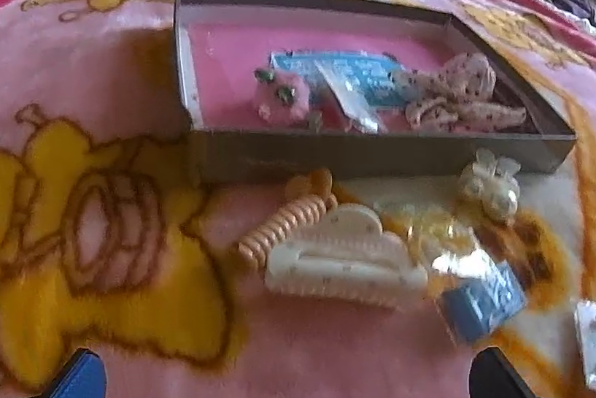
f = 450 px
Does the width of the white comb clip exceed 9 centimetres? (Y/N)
N.
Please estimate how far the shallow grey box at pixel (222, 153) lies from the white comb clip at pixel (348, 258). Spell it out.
Nine centimetres.
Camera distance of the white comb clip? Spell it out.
Twenty-one centimetres.
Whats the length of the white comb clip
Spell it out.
Six centimetres.
